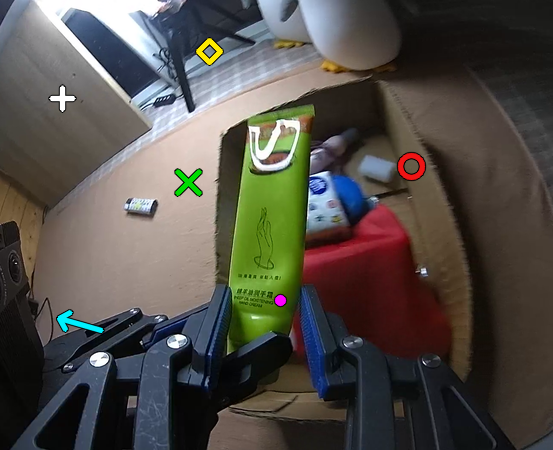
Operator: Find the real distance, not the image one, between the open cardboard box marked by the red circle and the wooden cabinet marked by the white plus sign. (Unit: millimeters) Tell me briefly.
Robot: Best guess: 622 mm.
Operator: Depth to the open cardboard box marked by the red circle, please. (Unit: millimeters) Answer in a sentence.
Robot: That's 197 mm.
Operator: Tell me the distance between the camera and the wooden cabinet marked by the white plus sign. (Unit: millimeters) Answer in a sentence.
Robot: It's roughly 367 mm from the lens.
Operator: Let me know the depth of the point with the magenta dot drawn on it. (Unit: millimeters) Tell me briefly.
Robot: Looks like 123 mm.
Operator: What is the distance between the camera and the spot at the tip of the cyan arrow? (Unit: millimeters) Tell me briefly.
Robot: Approximately 416 mm.
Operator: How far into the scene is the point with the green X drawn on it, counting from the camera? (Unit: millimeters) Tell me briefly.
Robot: 353 mm or so.
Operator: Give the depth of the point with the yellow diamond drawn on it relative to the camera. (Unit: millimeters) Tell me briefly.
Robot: Close to 466 mm.
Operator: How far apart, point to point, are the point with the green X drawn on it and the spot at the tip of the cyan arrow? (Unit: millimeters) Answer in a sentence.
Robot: I get 458 mm.
